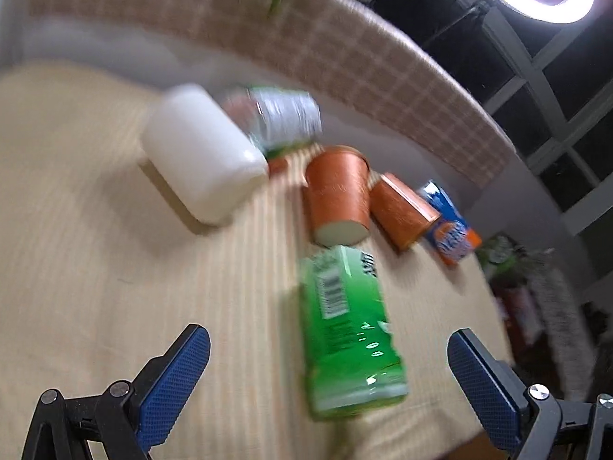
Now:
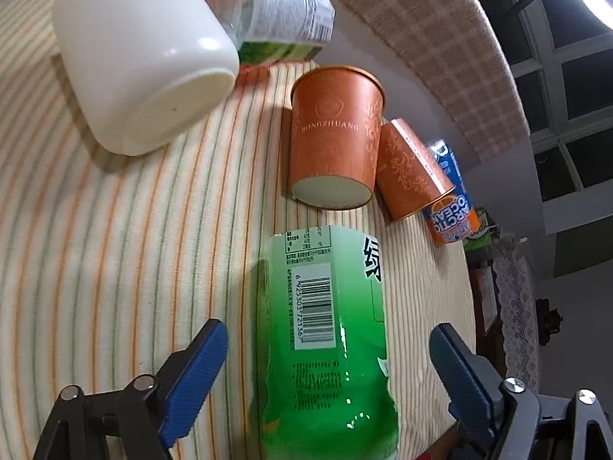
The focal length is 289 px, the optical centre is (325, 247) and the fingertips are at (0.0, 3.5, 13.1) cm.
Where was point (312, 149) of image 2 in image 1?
[322, 207]
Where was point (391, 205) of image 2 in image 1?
[397, 240]
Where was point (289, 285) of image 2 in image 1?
[316, 284]
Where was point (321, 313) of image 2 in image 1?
[337, 294]
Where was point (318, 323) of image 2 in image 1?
[336, 300]
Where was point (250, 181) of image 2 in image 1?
[287, 235]
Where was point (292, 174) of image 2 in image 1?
[314, 227]
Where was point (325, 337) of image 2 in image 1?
[341, 308]
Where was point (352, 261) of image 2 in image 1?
[353, 265]
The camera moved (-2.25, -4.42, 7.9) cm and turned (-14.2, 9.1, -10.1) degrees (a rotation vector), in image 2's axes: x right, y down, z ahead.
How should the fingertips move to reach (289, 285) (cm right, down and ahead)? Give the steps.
Same point in image 1: (316, 284)
Lens distortion: small
With the camera's turn undone = (316, 284) rotated by (14.2, -9.1, 10.1) degrees = (269, 206)
Disparity in y = 206 − 285 = -79 px
Pixels from centre = 206 − 247 = -41 px
Depth = (focal length × move down − pixels from centre × move ahead) ÷ disparity = (289 × (-4.42) − (-41) × 7.9) ÷ (-79) = (-1277.38 − (-323.9)) ÷ (-79) = -953.48 ÷ (-79) = 12.1 cm
Right of the camera = (x − centre x) × depth ÷ focal length = (289 − 325) × 12.1 ÷ 289 = -1.5 cm
Down from the camera = (y − centre y) × depth ÷ focal length = (285 − 247) × 12.1 ÷ 289 = 1.6 cm
From the fingertips = (right, down, depth) − fingertips = (-1.5, 1.6, 12.1) − (0.0, 3.5, 13.1) = (-1.5, -1.9, -1.0) cm
If I closed now, would that point be between the fingertips? no
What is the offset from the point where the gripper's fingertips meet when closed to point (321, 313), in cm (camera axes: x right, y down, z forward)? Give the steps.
Same point in image 1: (337, 294)
Lens distortion: small
With the camera's turn undone = (337, 294) rotated by (14.2, -9.1, 10.1) degrees = (289, 220)
Disparity in y = 220 − 313 = -93 px
Pixels from centre = 220 − 247 = -27 px
Depth = (focal length × move down − pixels from centre × move ahead) ÷ disparity = (289 × (-4.42) − (-27) × 7.9) ÷ (-93) = (-1277.38 − (-213.3)) ÷ (-93) = -1064.08 ÷ (-93) = 11.4 cm
Right of the camera = (x − centre x) × depth ÷ focal length = (321 − 325) × 11.4 ÷ 289 = -0.2 cm
Down from the camera = (y − centre y) × depth ÷ focal length = (313 − 247) × 11.4 ÷ 289 = 2.6 cm
From the fingertips = (right, down, depth) − fingertips = (-0.2, 2.6, 11.4) − (0.0, 3.5, 13.1) = (-0.2, -0.9, -1.7) cm
If I closed now, would that point be between the fingertips? maybe
